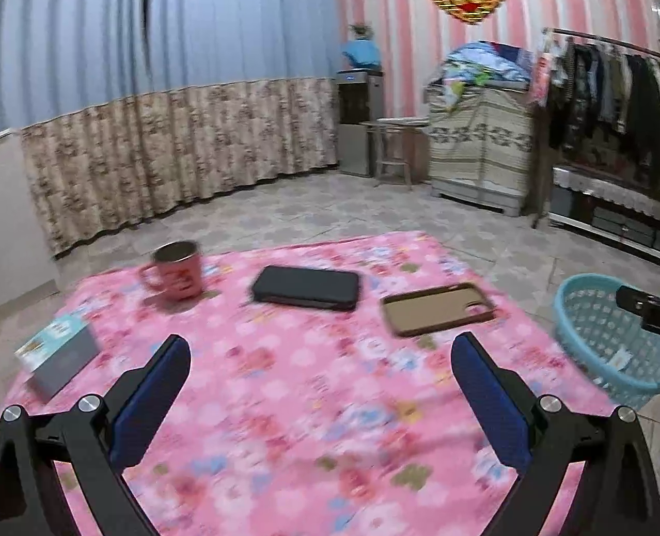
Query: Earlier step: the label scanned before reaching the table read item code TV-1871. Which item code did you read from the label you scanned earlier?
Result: The item code on the label was TV-1871.
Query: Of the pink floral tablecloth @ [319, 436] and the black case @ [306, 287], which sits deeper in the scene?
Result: The black case.
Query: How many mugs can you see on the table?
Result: There is one mug on the table.
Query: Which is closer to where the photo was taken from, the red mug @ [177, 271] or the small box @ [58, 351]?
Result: The small box.
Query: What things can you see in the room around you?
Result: Mug, small box, black case, phone case, floral cloth, basket, curtains, hanging clothes
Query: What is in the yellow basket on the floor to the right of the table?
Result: The basket beside the table is light blue, not yellow, and it looks mostly empty apart from something pale at the bottom.
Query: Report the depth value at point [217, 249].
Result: Around 170.6 cm.
